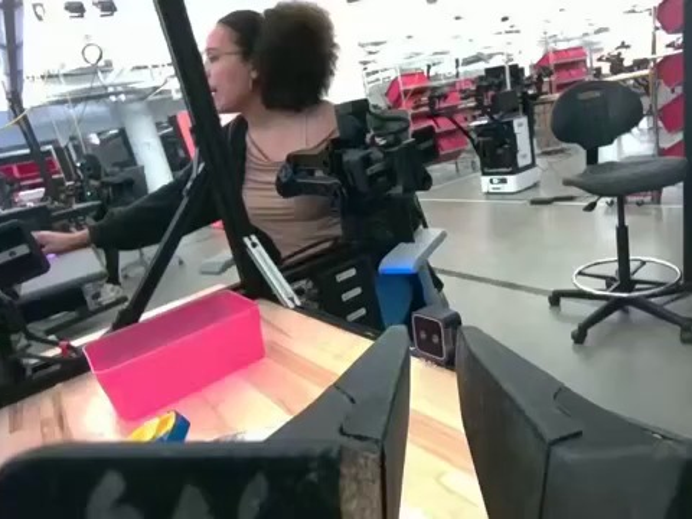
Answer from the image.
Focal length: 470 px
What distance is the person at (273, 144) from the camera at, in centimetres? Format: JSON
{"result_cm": 86.8}
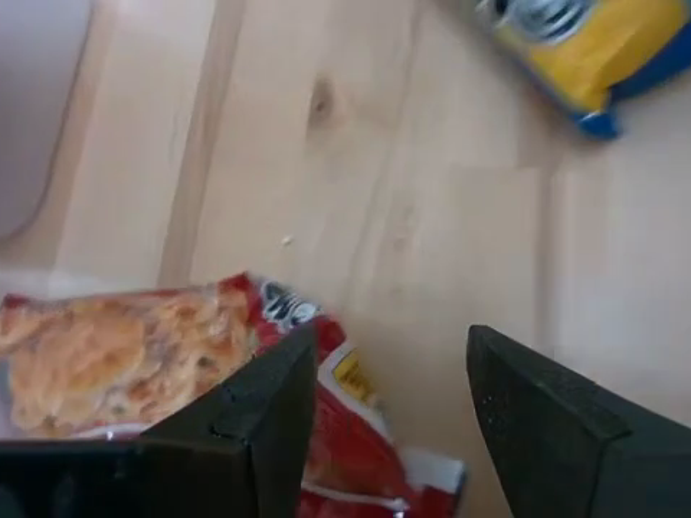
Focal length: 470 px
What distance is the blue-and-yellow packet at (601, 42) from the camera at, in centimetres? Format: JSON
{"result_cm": 10.8}
